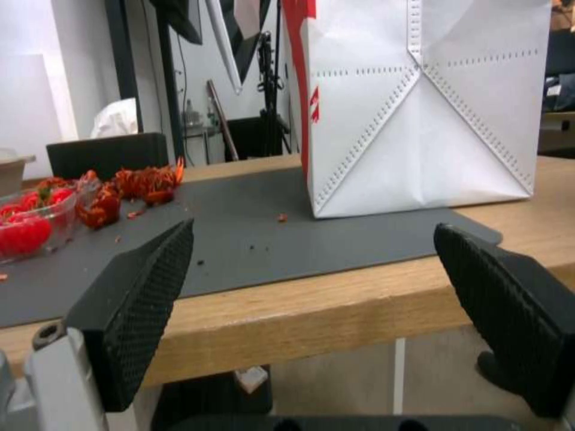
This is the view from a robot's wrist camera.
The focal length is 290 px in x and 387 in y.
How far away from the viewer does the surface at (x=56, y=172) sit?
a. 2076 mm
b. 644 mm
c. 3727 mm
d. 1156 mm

b

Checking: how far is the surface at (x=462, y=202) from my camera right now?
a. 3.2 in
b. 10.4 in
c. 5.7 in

b

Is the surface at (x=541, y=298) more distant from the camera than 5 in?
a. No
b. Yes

a

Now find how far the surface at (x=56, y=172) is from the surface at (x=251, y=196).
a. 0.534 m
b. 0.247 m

a

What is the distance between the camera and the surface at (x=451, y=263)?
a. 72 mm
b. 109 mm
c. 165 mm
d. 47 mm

b

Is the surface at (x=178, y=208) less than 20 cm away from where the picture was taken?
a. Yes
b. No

b

